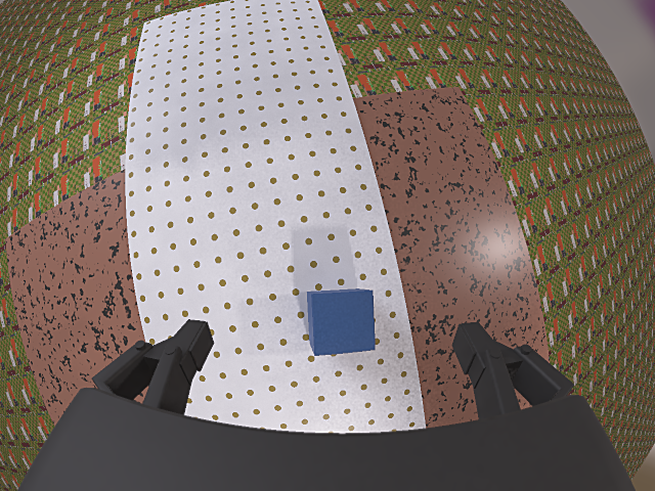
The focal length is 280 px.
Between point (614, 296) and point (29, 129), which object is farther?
point (614, 296)

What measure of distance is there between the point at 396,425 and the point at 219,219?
22.6cm

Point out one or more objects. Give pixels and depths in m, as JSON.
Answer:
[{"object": "cube", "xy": [341, 321], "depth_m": 0.173}]

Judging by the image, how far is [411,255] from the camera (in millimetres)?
229

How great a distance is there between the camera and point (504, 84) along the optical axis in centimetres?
128.4

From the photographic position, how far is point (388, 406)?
0.21 m

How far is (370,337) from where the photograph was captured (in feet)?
0.57

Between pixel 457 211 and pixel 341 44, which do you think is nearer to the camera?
pixel 457 211

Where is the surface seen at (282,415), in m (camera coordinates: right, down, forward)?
(-0.035, 0.135, 0.196)

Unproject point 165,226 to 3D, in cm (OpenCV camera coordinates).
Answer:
(-12.9, -1.5, 20.1)

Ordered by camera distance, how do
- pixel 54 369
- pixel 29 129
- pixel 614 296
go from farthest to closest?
pixel 614 296
pixel 29 129
pixel 54 369

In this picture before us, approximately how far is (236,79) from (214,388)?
0.880 ft

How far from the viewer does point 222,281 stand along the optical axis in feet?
0.67

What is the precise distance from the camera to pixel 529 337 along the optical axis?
23.9 cm

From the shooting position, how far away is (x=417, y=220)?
233mm

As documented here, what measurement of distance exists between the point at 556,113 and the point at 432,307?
6.850 feet

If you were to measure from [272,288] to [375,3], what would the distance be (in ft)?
5.89

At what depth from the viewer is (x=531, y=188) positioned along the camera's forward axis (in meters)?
1.21
